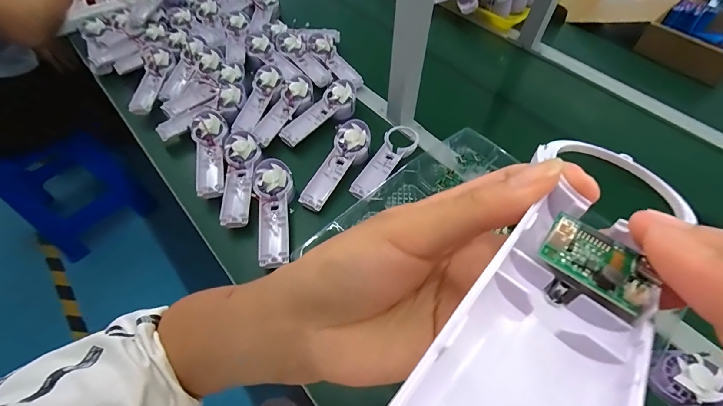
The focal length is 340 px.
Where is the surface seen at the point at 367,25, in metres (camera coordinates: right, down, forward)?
(0.020, -0.619, 1.199)

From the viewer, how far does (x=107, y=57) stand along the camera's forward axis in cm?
73.7

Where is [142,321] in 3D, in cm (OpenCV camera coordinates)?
(-18.6, 10.1, 29.3)

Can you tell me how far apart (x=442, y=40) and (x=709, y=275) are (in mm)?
944

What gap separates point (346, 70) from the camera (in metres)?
0.737

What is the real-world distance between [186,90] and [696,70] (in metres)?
1.129

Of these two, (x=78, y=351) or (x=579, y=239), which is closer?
(x=579, y=239)

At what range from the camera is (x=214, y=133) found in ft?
2.021

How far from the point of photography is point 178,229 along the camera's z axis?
132.7cm

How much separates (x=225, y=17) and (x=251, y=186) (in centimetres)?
50.6

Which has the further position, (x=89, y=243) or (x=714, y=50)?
(x=89, y=243)

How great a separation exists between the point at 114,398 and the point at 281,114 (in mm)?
525

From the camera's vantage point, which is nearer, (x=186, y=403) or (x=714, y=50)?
(x=186, y=403)

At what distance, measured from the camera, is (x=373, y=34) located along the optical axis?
3.973ft

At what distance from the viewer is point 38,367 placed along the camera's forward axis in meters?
0.241

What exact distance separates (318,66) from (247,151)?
280 millimetres

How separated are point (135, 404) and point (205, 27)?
85.5cm

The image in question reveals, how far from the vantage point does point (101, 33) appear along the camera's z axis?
2.556 ft

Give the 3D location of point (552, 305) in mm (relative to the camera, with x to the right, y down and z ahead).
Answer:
(59, 32, 106)

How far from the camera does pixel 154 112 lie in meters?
0.680

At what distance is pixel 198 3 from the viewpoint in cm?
84.5

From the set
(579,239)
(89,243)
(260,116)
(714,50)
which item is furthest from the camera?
(89,243)

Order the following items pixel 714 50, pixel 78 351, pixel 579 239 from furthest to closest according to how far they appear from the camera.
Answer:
pixel 714 50
pixel 78 351
pixel 579 239
